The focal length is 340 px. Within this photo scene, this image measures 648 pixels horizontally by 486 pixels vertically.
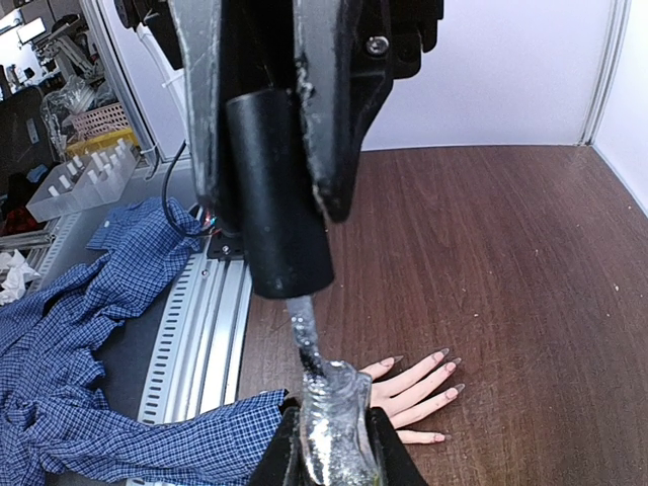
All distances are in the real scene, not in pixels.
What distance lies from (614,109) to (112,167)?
3.605 feet

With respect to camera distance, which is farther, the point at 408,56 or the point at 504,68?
the point at 504,68

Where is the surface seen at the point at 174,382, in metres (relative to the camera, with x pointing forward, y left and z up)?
(0.372, 0.191, -0.175)

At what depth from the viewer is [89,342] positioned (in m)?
0.391

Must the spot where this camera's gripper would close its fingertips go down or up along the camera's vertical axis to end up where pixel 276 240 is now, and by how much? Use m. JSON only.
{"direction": "up", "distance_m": 0.055}

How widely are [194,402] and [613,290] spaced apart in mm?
579

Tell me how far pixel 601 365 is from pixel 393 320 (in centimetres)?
28.1

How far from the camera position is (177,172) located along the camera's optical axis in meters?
0.676

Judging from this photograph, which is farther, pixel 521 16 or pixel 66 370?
pixel 521 16

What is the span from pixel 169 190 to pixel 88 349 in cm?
35.9

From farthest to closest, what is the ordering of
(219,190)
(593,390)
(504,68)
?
(504,68) > (593,390) > (219,190)

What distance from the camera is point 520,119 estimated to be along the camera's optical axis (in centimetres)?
62.9

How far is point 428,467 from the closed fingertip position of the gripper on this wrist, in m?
0.276

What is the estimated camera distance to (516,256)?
1.439ft

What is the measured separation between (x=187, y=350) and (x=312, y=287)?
409 mm

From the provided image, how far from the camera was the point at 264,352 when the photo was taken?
1.292ft

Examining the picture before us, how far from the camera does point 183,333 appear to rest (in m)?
0.418

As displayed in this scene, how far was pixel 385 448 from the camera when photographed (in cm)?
6.5

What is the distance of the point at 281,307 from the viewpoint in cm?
43.5

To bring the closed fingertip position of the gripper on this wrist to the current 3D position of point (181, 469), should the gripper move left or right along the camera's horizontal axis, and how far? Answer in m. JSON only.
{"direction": "left", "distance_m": 0.153}

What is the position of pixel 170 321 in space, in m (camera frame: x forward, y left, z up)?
(0.432, 0.219, -0.111)

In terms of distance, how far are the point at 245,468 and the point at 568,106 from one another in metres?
0.861

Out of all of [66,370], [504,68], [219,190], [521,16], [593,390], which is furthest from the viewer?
[504,68]

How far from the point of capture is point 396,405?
1.021 feet

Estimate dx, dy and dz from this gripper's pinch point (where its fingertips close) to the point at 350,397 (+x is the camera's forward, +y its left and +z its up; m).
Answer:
(-0.019, -0.003, 0.019)

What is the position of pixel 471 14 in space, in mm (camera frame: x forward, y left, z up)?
(482, -253, 401)

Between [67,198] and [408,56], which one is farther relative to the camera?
[67,198]
